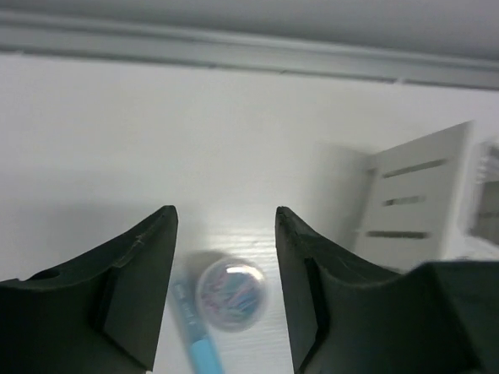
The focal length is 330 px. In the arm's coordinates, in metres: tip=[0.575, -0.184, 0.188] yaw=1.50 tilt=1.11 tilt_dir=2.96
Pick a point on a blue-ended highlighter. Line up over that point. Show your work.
Blue-ended highlighter: at (203, 353)
Going straight down, the gripper lands at: (195, 230)
Error right in the image ~ 0.008 m
Error up in the image ~ -0.108 m
Image right, in the arm's axes = (cos(yaw), sin(yaw)) = (cos(1.50), sin(1.50)) = (0.071, 0.997)
Image up, in the arm's axes = (-sin(yaw), cos(yaw)) = (-0.997, 0.071)
Move = error right * image right + error up * image up = 0.008 * (0.071, 0.997) + (-0.108) * (-0.997, 0.071) = (0.108, 0.000) m
Target = tip + move = (0.575, -0.184) + (0.108, 0.000) = (0.683, -0.184) m
Distance to move = sqrt(0.108**2 + 0.000**2) = 0.108 m
Lined up before the move (within 0.02 m)? 0.108 >= 0.02, so no
